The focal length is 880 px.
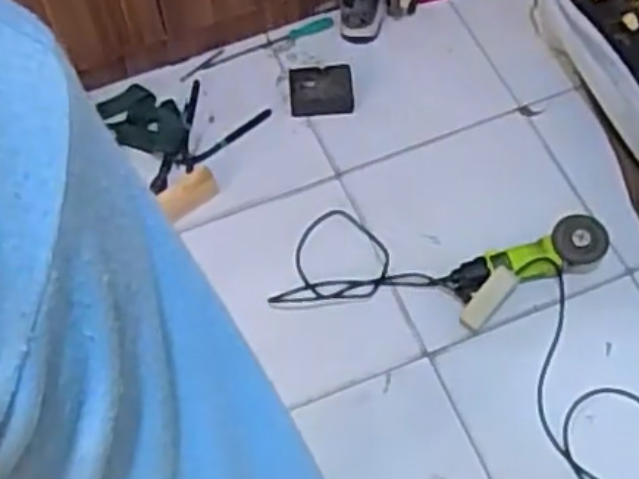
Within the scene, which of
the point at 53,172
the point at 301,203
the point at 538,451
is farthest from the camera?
the point at 301,203

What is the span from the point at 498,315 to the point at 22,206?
4.491ft

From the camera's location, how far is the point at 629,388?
56.84 inches

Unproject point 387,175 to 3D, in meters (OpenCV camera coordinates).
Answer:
(0.124, -0.118, 1.623)

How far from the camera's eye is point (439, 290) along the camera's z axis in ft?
4.910

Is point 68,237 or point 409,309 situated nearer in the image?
point 68,237

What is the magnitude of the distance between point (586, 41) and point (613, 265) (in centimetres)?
43.0

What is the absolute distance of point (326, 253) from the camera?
1.541 meters

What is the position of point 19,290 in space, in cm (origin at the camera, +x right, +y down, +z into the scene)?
(-6.0, 1.0, 17.5)

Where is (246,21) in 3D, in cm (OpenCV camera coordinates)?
(-14.2, -42.3, 170.1)

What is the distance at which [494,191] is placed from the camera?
158.2cm

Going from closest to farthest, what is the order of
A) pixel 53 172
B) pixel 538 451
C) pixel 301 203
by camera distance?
1. pixel 53 172
2. pixel 538 451
3. pixel 301 203

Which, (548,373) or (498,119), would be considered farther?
(498,119)

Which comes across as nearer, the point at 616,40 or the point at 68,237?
the point at 68,237

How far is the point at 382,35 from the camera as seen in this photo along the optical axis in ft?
5.762

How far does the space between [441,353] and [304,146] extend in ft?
1.521

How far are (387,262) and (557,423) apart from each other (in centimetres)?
38.3

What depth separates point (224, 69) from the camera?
5.638 feet

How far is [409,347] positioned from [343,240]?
0.733ft

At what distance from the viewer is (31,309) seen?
0.177 m

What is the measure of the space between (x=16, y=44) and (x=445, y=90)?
1577 millimetres

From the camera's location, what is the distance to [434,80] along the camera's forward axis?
5.644 feet

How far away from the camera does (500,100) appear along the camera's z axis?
1.691m
